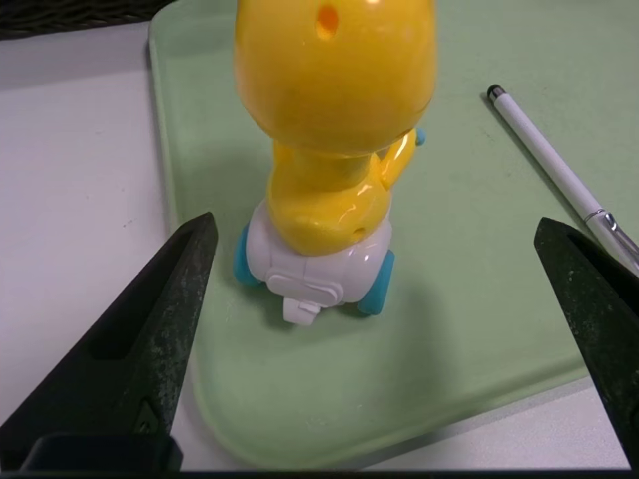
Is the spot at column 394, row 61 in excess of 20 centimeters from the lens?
Nope
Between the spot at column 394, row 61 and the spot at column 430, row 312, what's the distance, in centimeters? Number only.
10.7
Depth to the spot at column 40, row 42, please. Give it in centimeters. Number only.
26.0
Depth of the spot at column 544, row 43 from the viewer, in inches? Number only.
10.4
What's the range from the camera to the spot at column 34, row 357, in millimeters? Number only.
159
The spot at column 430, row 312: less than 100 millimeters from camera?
Nope
